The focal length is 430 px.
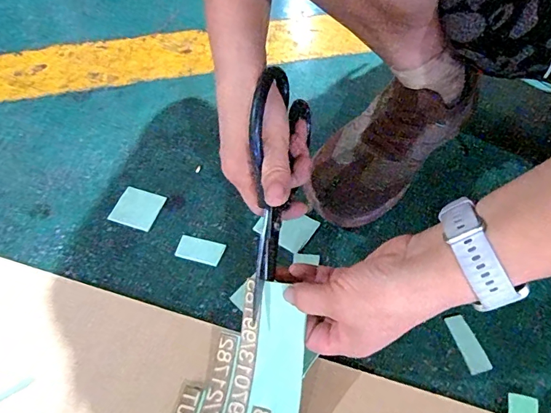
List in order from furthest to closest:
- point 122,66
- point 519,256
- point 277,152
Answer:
1. point 122,66
2. point 277,152
3. point 519,256

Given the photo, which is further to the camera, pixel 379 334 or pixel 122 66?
pixel 122 66

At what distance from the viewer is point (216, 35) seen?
0.32m

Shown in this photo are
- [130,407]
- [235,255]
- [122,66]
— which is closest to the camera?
[130,407]

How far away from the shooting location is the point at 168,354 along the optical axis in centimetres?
36.6

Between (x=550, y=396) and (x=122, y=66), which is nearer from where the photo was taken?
(x=550, y=396)

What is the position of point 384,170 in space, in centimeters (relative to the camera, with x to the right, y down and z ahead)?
(11.1, -3.7, 41.6)

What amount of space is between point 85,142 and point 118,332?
0.24m

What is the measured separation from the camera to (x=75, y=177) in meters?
0.49

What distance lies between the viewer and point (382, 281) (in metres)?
0.26

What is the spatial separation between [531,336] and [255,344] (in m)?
0.23

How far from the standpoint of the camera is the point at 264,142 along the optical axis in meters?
0.30

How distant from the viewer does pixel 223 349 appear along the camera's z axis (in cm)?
34.2

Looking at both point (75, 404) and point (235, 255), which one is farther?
point (235, 255)

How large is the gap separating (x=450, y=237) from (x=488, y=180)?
250 millimetres

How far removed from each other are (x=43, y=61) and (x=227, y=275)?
43.7 centimetres

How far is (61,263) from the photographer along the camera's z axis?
426 millimetres

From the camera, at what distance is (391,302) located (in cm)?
25.2

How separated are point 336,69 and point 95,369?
1.472 feet

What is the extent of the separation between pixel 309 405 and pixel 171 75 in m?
0.45

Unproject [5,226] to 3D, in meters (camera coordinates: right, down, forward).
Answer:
(-0.270, 0.019, 0.458)

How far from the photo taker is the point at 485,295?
23.4 centimetres

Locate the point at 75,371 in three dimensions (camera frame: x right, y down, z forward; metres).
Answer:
(-0.158, 0.131, 0.364)
